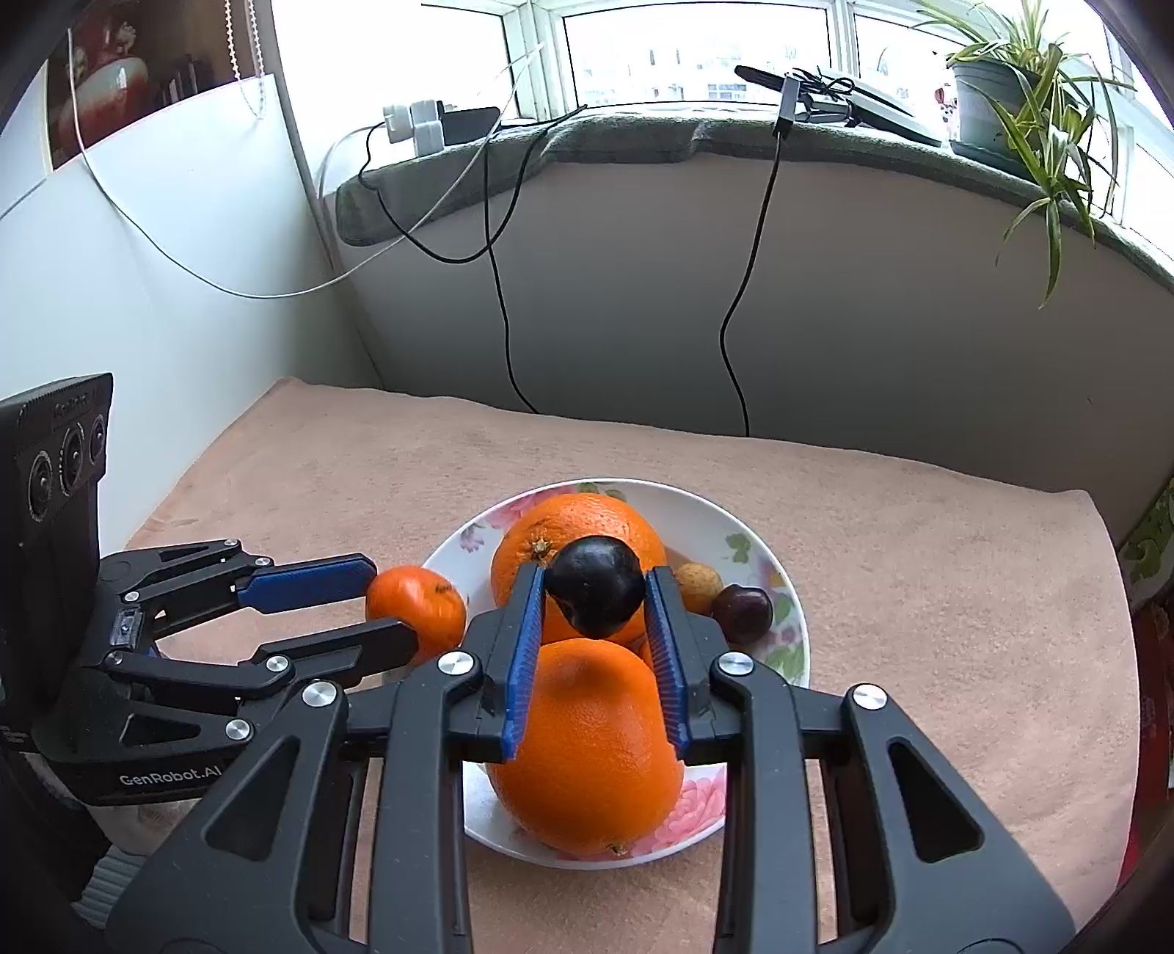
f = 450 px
What's the depth to the small brown fruit at (x=698, y=584)?
=> Around 17.6 cm
Which is nearer in depth, the dark plum or the dark cherry-like fruit at (x=742, y=613)?
=> The dark plum
How wide does the dark plum measure?
=> Around 2.4 cm
Between the dark plum at (x=595, y=595) and the small brown fruit at (x=698, y=584), what's the distance?
=> Around 8.2 cm
Give me the depth of the small tangerine.
=> Around 14.0 cm
